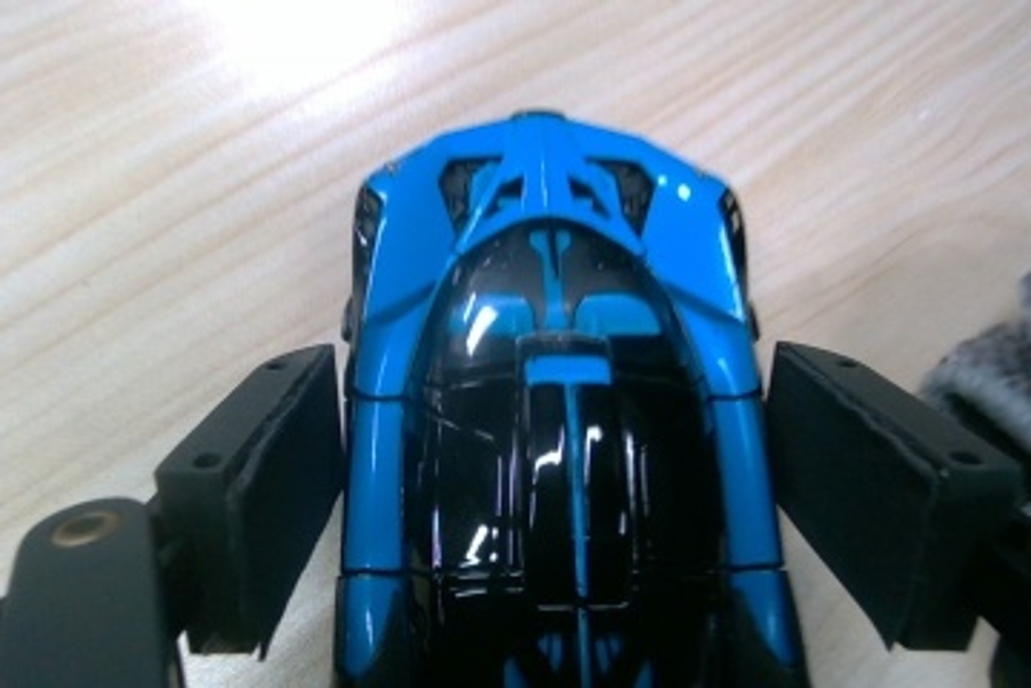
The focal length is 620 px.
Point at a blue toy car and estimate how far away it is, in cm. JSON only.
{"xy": [562, 557], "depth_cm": 7.0}
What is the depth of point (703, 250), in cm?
10.3
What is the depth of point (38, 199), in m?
0.134
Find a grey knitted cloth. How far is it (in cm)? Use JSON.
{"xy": [1012, 382], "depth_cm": 8.6}
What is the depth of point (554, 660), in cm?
6.7
